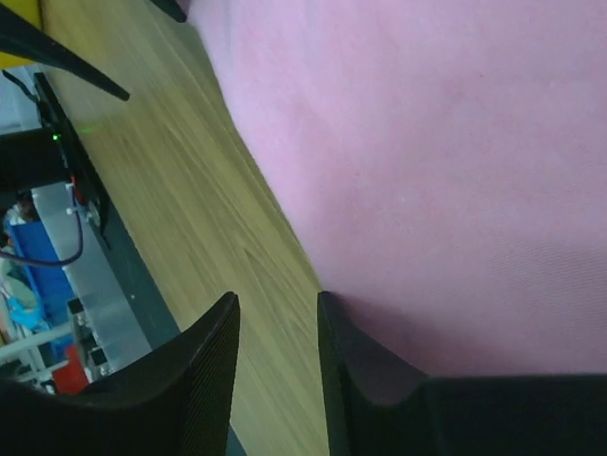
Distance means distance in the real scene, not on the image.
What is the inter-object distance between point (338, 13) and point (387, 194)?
5.2 centimetres

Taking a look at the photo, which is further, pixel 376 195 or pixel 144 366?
pixel 376 195

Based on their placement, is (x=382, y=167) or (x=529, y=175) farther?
(x=382, y=167)

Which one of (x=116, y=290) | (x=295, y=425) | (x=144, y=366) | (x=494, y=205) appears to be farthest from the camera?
(x=116, y=290)

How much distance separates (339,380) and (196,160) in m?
0.189

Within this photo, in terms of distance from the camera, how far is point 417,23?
111 mm

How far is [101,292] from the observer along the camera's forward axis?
624 millimetres

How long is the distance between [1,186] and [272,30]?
40.2 centimetres

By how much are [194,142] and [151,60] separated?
0.056 metres

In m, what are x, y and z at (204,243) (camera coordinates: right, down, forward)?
(-0.061, 0.010, 0.276)

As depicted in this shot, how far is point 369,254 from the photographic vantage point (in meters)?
0.144

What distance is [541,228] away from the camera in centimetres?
10.2

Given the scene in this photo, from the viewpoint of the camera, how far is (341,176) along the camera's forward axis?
143mm

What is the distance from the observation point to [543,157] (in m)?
0.098

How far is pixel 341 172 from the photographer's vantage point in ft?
0.470

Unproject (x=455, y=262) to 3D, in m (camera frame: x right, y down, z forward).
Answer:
(0.041, 0.009, 0.121)

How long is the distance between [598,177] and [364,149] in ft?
0.201

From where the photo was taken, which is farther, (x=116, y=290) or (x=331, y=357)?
(x=116, y=290)

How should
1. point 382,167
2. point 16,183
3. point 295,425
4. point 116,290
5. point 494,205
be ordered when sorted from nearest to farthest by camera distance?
point 494,205 → point 382,167 → point 295,425 → point 16,183 → point 116,290

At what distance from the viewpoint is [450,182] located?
0.381ft

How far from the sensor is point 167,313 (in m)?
0.395

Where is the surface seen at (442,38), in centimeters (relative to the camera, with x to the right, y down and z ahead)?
(3.3, -4.5, 10.8)

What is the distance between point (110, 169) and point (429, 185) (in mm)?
343
